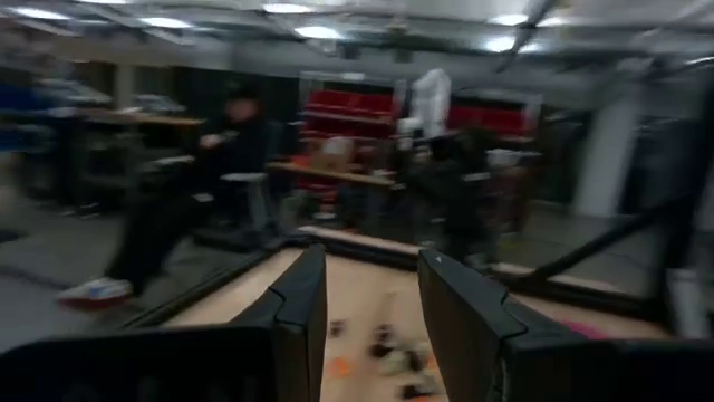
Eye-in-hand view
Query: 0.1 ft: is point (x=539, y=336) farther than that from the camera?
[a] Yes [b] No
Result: a
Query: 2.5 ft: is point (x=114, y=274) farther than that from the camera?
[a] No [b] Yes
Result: b
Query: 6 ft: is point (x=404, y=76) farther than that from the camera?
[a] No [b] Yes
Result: b
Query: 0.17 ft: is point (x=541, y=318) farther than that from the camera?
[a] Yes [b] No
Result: a
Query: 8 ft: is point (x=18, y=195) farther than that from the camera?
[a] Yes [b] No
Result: a
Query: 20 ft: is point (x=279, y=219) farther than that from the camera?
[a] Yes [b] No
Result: b
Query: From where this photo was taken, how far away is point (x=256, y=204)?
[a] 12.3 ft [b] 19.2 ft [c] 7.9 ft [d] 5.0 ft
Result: c
